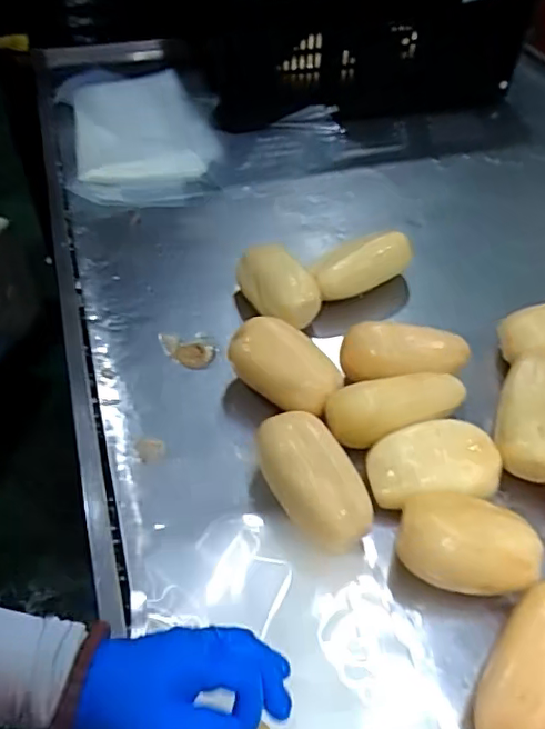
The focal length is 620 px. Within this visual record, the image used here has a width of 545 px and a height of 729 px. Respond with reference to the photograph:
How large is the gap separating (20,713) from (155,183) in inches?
32.52

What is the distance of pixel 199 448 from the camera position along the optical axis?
679 millimetres

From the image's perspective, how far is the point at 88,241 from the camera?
0.909 metres

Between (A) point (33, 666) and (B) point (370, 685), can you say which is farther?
(B) point (370, 685)

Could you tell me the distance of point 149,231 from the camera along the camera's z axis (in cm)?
93.5

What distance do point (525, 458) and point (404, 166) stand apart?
656mm

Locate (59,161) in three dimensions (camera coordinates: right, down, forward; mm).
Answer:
(-356, -339, 1042)

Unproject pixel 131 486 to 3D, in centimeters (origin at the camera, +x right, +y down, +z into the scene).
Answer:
(-14.5, 12.5, 63.8)

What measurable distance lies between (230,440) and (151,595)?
0.650 ft

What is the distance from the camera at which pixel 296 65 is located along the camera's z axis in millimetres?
1171

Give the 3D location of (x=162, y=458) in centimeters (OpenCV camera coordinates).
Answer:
(-11.8, 10.1, 66.6)

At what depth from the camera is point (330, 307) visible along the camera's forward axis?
0.827 meters

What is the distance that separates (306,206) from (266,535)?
55.9 centimetres

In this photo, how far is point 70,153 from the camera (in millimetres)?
1015

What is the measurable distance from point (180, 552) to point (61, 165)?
2.403ft

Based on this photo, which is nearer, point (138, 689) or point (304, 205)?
point (138, 689)

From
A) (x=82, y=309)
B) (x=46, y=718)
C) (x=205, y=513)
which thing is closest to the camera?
(x=46, y=718)

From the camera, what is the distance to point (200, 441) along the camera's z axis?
0.687m

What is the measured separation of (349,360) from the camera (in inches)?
27.90

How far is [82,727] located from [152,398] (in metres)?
0.400

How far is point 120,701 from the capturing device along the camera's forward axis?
0.374 metres

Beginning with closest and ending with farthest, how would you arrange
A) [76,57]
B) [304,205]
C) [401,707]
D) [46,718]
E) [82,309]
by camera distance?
[46,718] → [401,707] → [82,309] → [304,205] → [76,57]

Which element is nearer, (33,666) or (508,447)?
(33,666)
